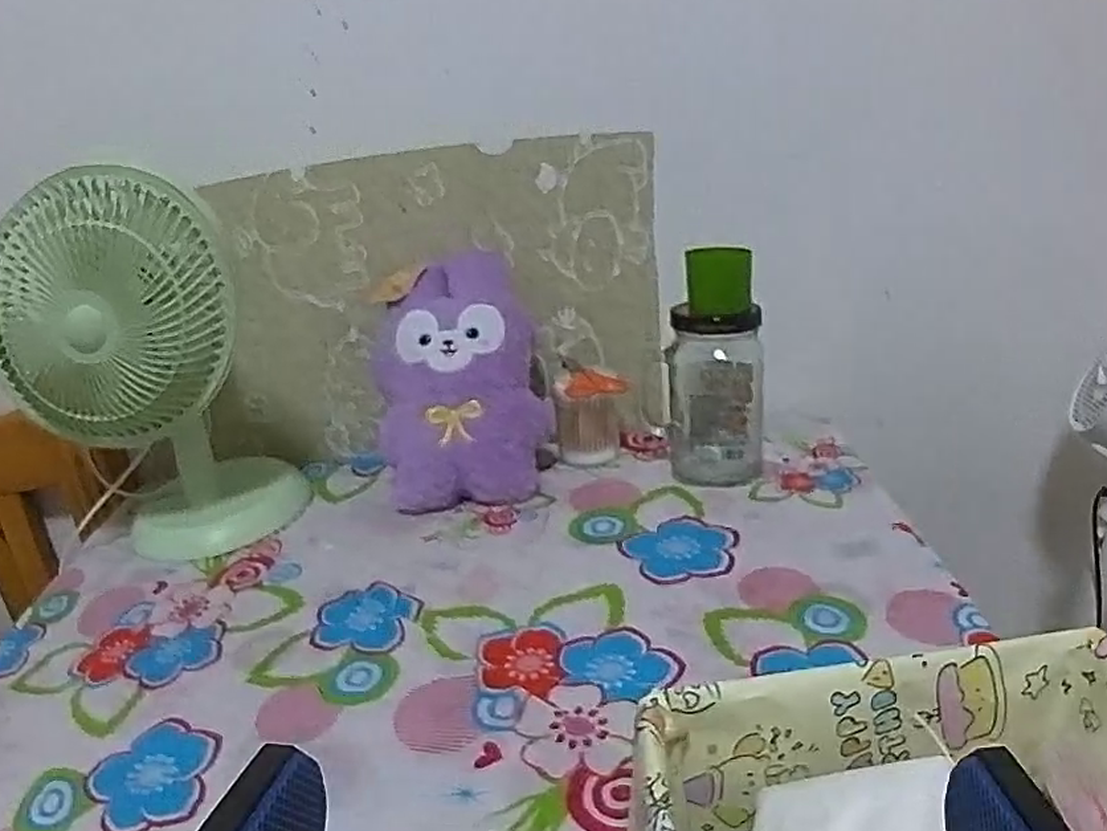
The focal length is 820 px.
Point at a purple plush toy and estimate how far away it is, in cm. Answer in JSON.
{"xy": [456, 398], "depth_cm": 62.8}
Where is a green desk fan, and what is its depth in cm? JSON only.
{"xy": [122, 365], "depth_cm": 48.2}
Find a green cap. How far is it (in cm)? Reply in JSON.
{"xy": [719, 280], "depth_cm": 59.5}
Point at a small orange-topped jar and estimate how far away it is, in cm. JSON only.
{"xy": [585, 418], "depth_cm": 69.0}
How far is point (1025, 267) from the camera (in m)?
0.744
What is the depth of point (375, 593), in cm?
54.2
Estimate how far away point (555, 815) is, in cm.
36.2
